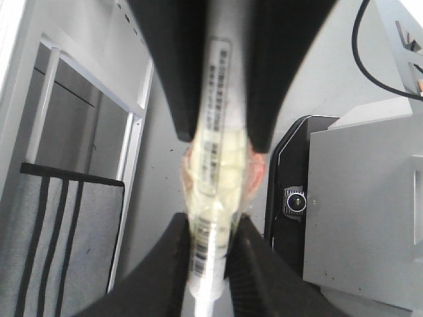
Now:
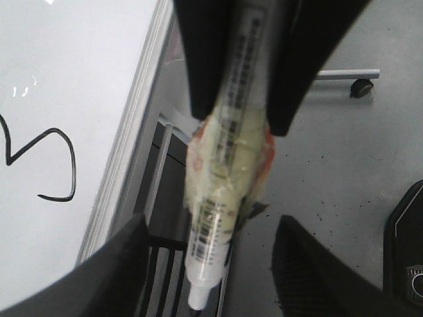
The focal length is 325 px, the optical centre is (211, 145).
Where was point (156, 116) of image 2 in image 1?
[37, 37]
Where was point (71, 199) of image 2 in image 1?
out of view
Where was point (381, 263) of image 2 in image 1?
[266, 187]
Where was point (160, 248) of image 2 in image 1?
[51, 178]
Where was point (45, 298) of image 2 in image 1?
on the gripper
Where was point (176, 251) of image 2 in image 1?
[71, 181]
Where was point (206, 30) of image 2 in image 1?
moved
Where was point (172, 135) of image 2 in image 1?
[60, 60]
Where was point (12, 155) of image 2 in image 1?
out of view
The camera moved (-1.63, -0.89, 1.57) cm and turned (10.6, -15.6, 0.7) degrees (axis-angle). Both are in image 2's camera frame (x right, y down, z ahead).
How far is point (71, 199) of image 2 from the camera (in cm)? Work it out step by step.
In image 1: out of view, so can't triangulate
Depth by eye ≈ 25.9 cm
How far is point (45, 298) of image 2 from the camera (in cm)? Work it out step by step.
In image 1: it moves with the camera, so can't triangulate
Depth by eye ≈ 6.5 cm
